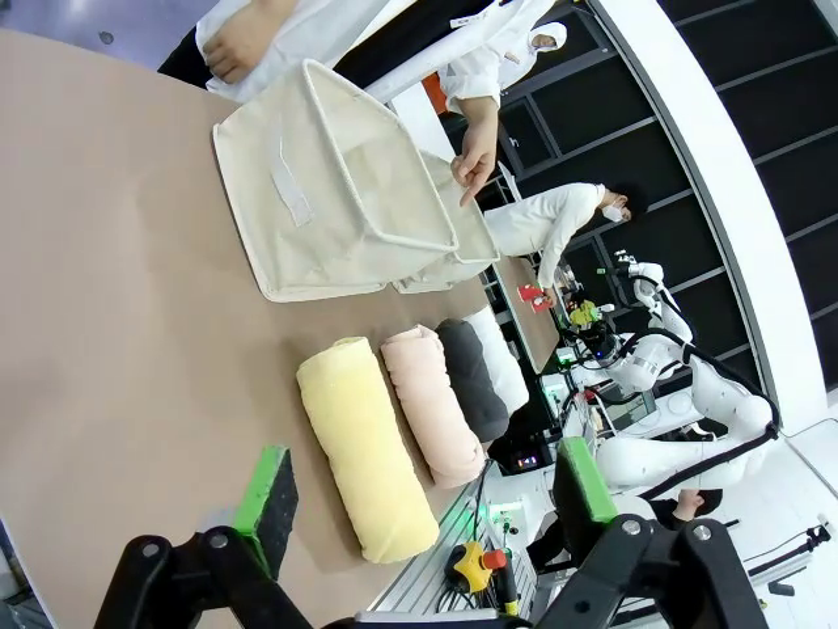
What's the yellow towel's width in millimetres? No need to be exact. Say it as you would aloud.
seventy-four millimetres
What's the camera's distance to the yellow towel in millimetres? No need to be exact. Say it as you would aloud.
four hundred twenty-four millimetres
